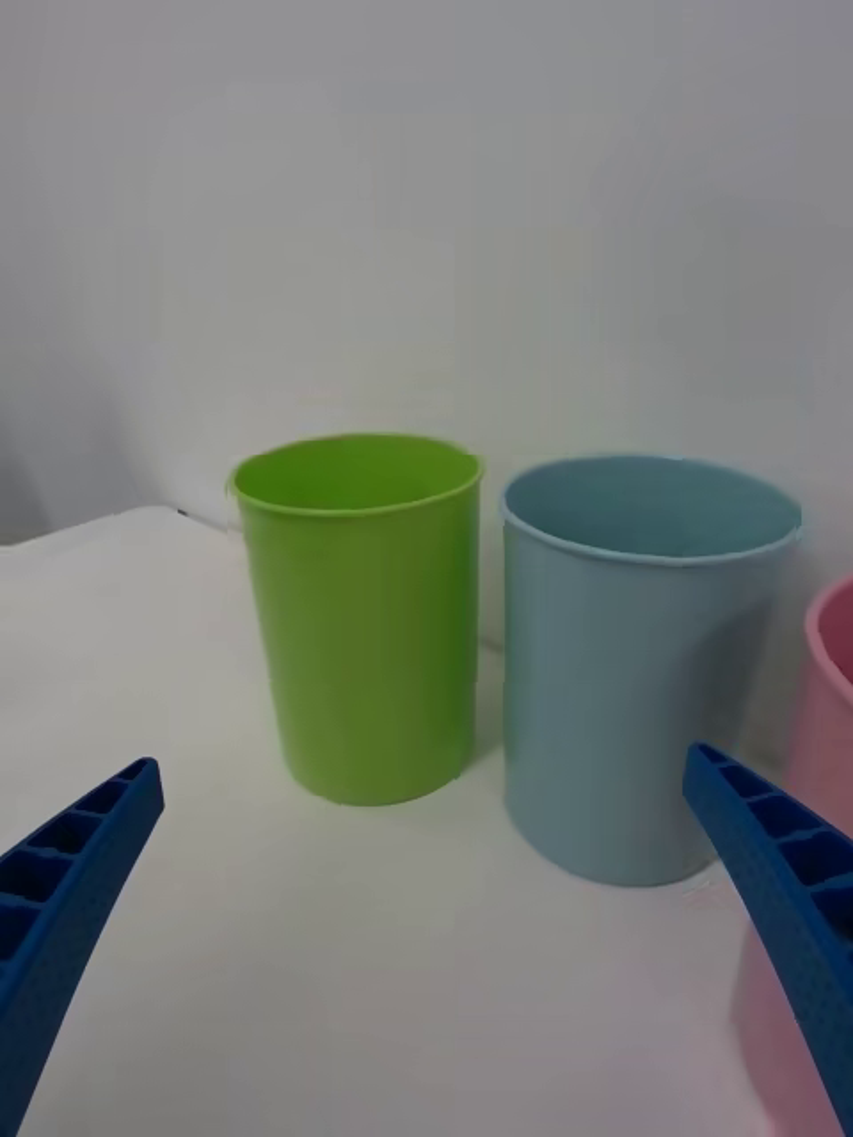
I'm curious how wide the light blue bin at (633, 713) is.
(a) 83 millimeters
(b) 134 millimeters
(b)
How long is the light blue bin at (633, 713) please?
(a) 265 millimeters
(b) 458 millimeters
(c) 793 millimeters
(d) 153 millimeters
(a)
